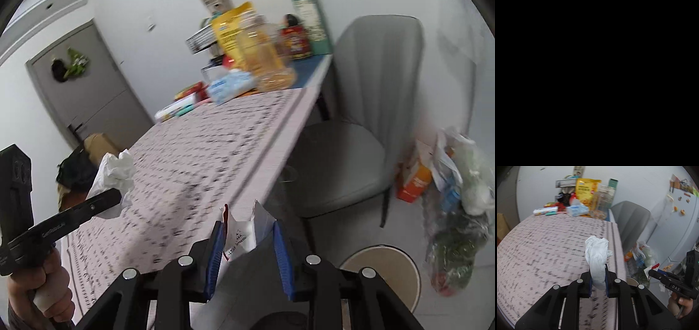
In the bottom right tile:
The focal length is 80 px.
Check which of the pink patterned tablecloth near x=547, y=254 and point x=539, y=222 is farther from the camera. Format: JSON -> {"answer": "point x=539, y=222"}
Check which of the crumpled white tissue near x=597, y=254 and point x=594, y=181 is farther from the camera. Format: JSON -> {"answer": "point x=594, y=181"}
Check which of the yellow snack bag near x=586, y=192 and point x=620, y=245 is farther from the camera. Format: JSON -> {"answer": "yellow snack bag near x=586, y=192"}
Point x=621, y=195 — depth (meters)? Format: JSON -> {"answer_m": 0.724}
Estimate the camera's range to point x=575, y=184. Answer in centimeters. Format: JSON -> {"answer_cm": 57.4}
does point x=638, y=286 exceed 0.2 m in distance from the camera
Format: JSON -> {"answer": false}
